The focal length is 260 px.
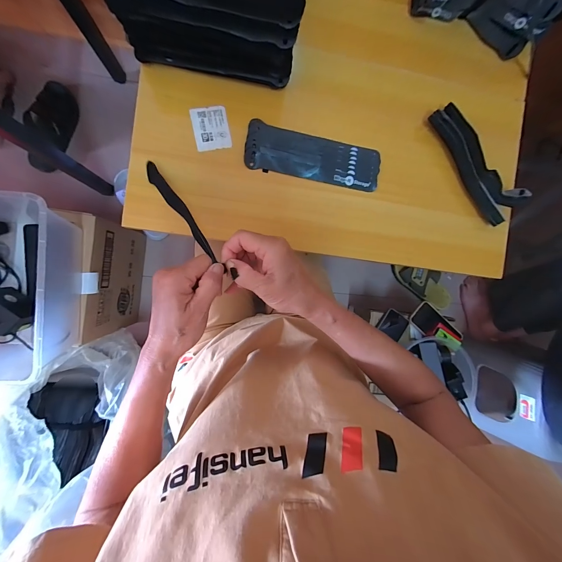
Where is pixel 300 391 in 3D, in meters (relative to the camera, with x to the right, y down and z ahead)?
(0.019, 0.112, 0.269)

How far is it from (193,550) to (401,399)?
262 mm

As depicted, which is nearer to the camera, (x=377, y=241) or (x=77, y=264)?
(x=377, y=241)

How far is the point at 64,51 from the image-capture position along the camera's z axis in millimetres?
805

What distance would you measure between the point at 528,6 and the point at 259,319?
0.59 m

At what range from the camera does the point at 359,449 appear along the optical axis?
8.01 inches

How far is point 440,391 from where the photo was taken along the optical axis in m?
0.31

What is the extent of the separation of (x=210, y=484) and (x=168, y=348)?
0.375ft

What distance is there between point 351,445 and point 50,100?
1137mm

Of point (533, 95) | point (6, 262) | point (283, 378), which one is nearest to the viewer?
point (283, 378)

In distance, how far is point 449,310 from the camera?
3.356 ft

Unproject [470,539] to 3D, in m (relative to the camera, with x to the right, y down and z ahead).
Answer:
(0.115, 0.156, 0.160)

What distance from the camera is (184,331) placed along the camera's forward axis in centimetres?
24.9

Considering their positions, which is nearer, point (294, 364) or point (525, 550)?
point (525, 550)

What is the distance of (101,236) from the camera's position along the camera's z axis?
1.920ft

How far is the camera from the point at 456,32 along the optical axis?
459 millimetres

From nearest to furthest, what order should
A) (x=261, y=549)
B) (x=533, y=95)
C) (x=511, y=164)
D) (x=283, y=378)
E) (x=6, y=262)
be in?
(x=261, y=549) < (x=283, y=378) < (x=511, y=164) < (x=6, y=262) < (x=533, y=95)

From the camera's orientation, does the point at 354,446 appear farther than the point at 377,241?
No

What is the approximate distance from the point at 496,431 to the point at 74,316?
1191mm

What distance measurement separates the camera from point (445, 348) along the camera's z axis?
0.71 meters

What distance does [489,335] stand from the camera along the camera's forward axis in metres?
0.94

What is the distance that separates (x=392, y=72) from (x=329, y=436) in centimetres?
52.8

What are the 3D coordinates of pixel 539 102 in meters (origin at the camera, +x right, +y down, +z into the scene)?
(0.795, -0.550, 0.814)
